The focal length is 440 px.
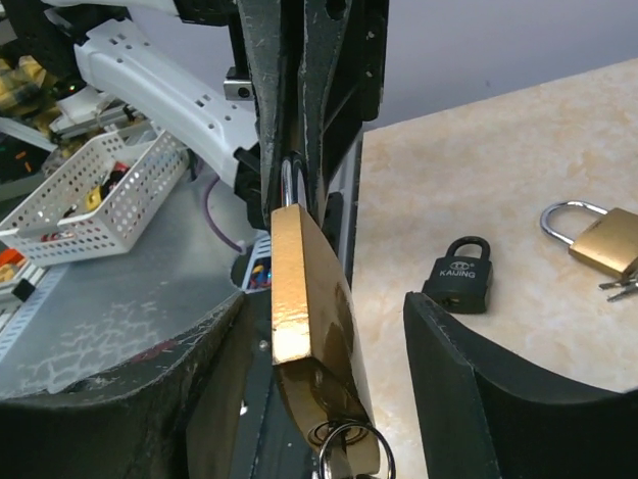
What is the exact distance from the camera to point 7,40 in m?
0.705

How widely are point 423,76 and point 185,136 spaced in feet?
1.344

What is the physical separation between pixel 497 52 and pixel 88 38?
53.3cm

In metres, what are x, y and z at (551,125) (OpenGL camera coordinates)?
(0.290, 0.143, -0.532)

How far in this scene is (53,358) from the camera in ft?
1.806

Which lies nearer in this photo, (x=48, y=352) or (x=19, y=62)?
(x=48, y=352)

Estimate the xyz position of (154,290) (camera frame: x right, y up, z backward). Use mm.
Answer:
(-210, -65, -578)

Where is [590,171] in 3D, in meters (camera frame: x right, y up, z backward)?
(0.290, 0.073, -0.452)

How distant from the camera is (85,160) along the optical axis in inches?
32.98

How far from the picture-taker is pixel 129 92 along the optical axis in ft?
1.408

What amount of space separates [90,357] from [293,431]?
0.960 ft

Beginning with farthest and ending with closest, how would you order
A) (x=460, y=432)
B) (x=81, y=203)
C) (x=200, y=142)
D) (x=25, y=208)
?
(x=81, y=203)
(x=25, y=208)
(x=200, y=142)
(x=460, y=432)

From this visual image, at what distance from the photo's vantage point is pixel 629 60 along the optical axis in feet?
1.870

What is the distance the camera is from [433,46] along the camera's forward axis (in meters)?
0.642

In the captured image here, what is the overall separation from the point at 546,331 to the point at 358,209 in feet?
0.897

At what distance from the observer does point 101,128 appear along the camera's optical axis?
1266 millimetres

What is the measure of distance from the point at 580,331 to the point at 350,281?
22.2 cm

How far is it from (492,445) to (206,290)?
1.637 ft

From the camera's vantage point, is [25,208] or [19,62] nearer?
[25,208]

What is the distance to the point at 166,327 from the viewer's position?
0.514m

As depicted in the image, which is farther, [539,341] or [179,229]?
[179,229]

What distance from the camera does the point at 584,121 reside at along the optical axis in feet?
1.689

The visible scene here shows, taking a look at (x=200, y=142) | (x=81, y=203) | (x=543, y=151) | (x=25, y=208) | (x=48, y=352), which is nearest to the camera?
(x=200, y=142)
